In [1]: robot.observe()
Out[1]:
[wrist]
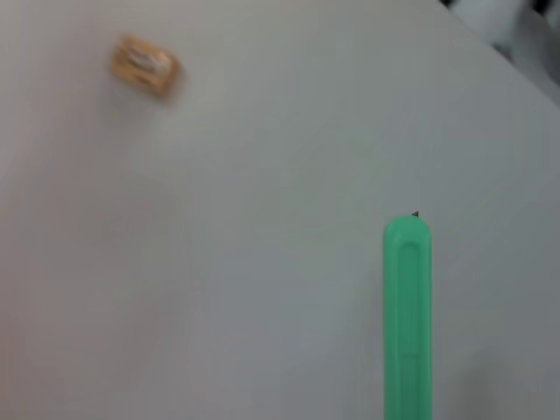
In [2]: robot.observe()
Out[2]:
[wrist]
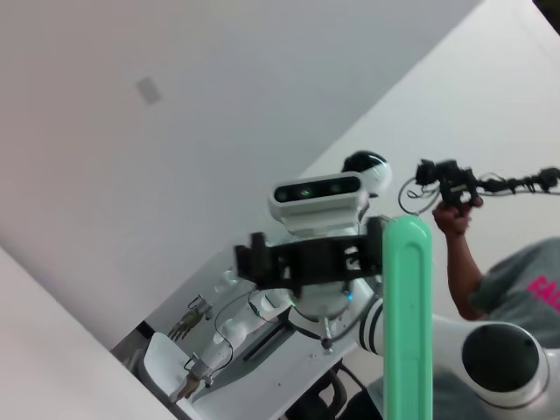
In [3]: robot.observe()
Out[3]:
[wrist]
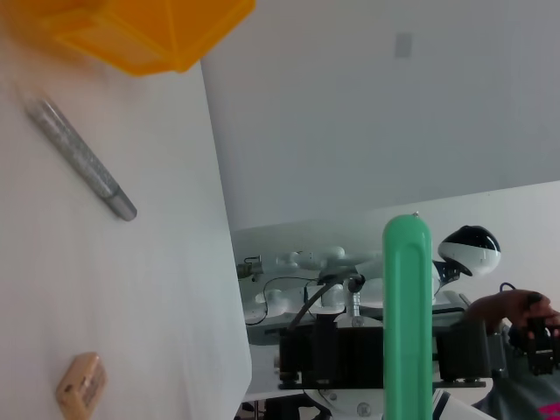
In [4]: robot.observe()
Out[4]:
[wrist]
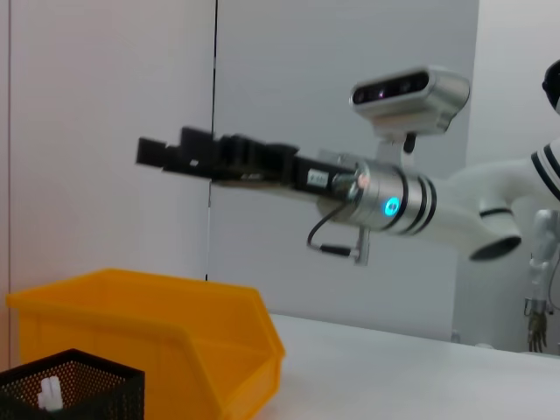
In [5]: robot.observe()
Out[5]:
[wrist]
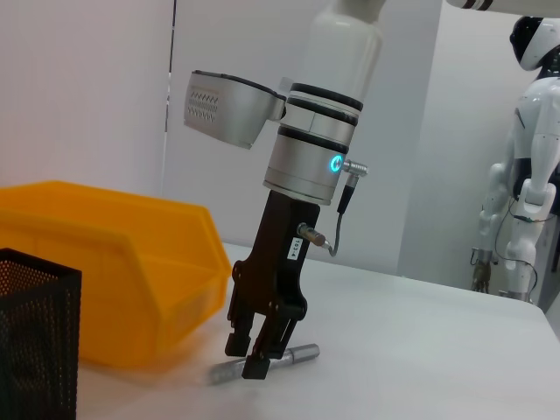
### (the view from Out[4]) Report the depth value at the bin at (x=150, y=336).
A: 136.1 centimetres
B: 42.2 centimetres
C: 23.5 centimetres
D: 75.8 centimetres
B: 42.2 centimetres

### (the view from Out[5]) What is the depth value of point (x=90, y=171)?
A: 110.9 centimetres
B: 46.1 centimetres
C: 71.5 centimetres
C: 71.5 centimetres

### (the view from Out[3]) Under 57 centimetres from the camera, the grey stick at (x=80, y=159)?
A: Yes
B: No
A: Yes

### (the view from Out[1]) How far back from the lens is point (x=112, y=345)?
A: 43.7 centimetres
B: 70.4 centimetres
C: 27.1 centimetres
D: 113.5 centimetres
C: 27.1 centimetres

